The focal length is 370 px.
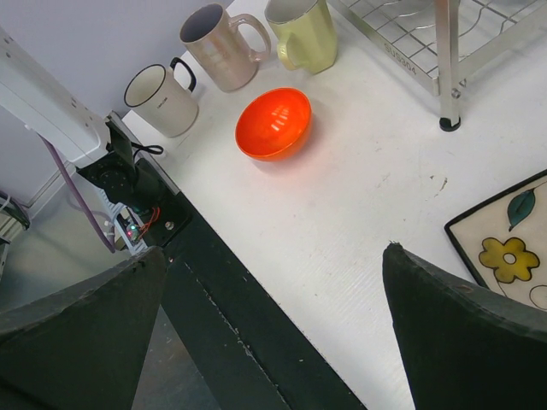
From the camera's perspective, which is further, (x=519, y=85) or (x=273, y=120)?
(x=273, y=120)

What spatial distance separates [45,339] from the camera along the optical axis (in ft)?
0.237

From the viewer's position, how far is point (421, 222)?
1.320ft

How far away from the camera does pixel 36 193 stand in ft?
2.618

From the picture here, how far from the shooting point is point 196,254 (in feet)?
1.736

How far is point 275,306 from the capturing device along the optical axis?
439mm

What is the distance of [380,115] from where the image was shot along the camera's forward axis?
48.7 cm

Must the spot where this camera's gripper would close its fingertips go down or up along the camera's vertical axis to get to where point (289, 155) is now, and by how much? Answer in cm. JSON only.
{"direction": "up", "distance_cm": 8.3}

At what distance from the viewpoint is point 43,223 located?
0.755m

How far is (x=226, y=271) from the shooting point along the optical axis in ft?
1.614

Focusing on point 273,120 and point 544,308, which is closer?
point 544,308

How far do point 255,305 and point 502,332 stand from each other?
1.311 feet

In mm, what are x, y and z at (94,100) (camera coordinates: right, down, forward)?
(-376, -219, 773)

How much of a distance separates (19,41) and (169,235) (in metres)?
0.443

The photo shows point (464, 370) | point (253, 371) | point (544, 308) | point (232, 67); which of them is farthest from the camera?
point (232, 67)

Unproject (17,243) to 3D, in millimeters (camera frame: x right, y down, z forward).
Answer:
(-535, 81, 766)

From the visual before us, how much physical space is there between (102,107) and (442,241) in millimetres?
725

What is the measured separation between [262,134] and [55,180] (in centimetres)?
52.7

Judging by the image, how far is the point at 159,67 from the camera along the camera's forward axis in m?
0.613

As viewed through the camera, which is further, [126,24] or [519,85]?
[126,24]

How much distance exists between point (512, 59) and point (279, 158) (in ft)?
0.991

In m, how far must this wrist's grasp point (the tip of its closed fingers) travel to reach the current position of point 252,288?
0.326

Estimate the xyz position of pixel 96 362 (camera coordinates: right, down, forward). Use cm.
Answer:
(-4.5, 4.0, 9.2)

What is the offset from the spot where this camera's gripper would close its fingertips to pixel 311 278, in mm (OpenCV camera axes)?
(45, 68, 283)

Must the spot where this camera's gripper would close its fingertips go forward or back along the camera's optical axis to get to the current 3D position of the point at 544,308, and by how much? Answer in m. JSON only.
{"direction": "forward", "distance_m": 0.165}

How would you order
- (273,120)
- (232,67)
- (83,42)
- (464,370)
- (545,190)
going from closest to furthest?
(464,370), (545,190), (273,120), (232,67), (83,42)

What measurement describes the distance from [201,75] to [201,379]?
0.537 metres
